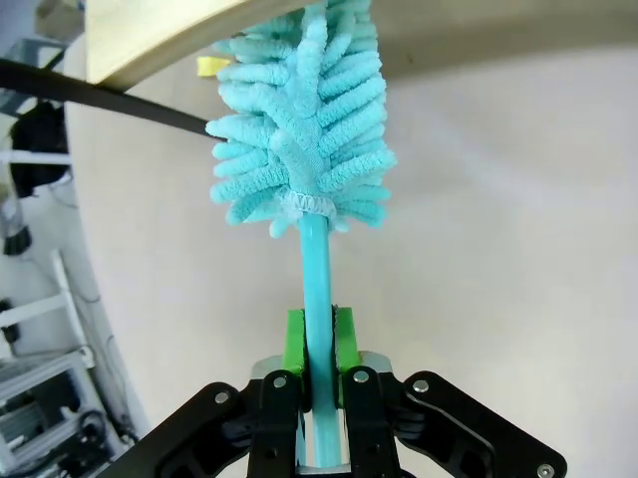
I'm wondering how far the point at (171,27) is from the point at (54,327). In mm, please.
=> Approximately 2083 millimetres.
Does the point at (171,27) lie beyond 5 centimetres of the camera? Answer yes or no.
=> Yes
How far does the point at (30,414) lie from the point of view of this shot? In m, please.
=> The depth is 1.324 metres.
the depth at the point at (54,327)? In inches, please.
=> The camera is 60.6 inches from the point at (54,327).
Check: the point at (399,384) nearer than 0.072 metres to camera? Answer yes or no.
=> No
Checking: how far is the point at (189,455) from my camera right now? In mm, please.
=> About 84 millimetres from the camera.
